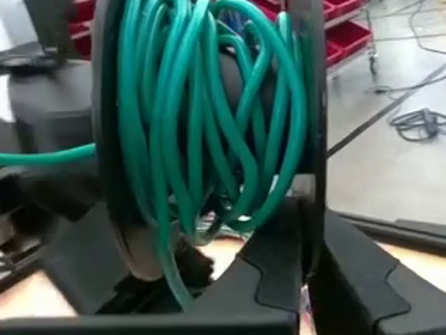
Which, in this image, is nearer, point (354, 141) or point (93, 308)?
point (93, 308)

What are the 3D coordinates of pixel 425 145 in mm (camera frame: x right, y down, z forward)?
(1092, -117, 2367)

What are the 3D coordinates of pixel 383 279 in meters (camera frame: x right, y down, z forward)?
(0.024, 0.017, 0.067)

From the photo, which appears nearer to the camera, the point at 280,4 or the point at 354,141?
the point at 354,141

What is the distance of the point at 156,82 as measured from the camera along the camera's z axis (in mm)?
93

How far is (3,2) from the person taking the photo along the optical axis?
4335 millimetres

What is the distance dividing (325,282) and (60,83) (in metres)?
0.19

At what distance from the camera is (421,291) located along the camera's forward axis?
63 millimetres

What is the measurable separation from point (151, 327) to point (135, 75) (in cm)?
6.3

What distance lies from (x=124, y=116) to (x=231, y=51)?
0.088ft

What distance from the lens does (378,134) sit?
105.14 inches

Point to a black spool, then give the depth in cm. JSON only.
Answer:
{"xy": [310, 55], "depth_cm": 8.3}

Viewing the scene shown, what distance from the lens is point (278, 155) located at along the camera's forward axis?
0.09 metres

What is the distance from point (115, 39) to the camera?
0.299ft

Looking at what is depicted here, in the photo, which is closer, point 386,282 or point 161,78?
point 386,282

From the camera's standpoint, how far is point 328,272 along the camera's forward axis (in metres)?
0.08

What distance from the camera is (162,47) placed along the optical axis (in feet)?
0.31

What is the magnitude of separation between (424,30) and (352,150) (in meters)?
2.52
